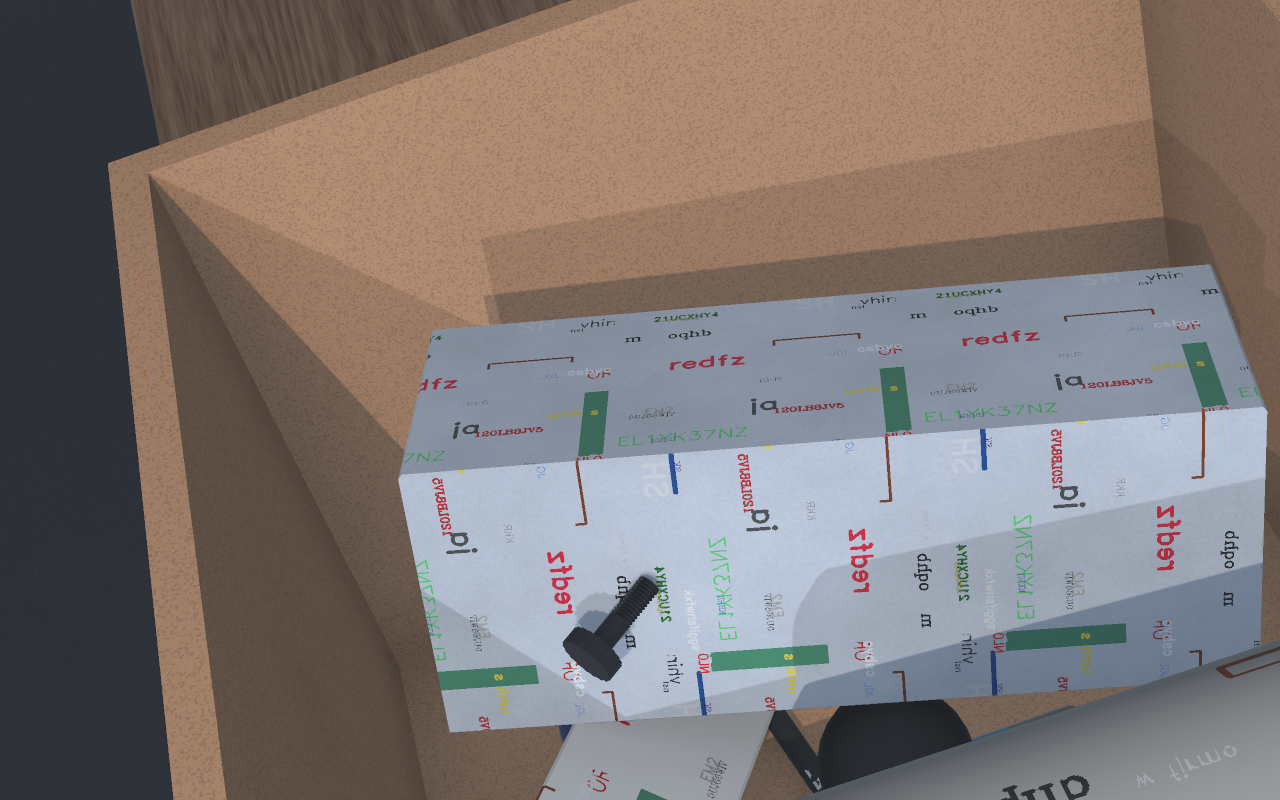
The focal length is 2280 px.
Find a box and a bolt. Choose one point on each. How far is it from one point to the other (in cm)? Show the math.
Box: at (840, 498), depth ≈ 53.7 cm
Bolt: at (609, 633), depth ≈ 54.0 cm
Gap across the image ≈ 6.3 cm
Depth gap = 54.0 − 53.7 = 0.3 cm
Straight-line distance = √(gap across the image² + depth gap²) = √(6.3² + 0.3²) = 6.3 cm
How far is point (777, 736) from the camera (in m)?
0.698
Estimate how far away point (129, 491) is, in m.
2.048
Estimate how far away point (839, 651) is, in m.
0.560
